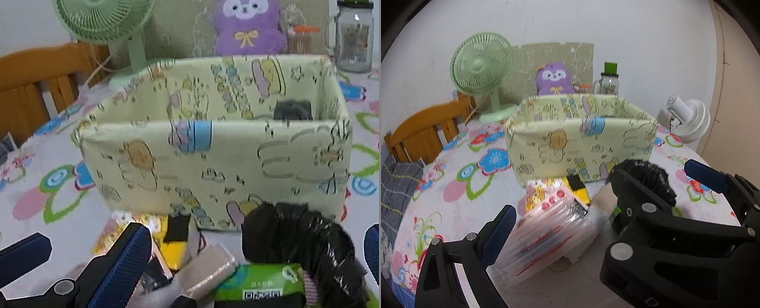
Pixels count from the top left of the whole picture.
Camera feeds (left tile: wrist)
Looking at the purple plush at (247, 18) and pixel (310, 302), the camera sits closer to pixel (310, 302).
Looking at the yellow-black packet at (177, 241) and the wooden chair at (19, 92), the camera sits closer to the yellow-black packet.
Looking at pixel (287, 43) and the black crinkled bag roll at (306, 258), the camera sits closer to the black crinkled bag roll at (306, 258).
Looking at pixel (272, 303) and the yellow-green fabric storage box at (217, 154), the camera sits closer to pixel (272, 303).
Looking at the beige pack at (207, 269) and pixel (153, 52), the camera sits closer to the beige pack at (207, 269).
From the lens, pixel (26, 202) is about 31.5 centimetres away.
